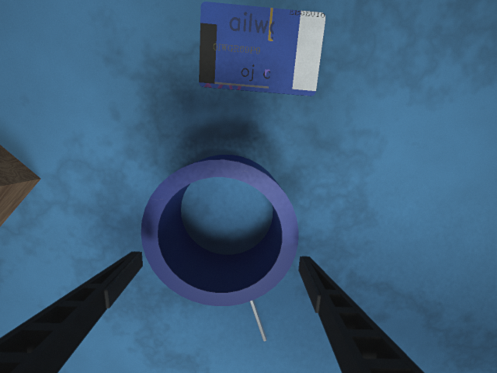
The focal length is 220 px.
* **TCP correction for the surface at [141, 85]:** Left by 62 mm, up by 102 mm
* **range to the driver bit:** 196 mm
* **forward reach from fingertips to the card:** 66 mm
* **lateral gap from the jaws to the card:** Right by 24 mm
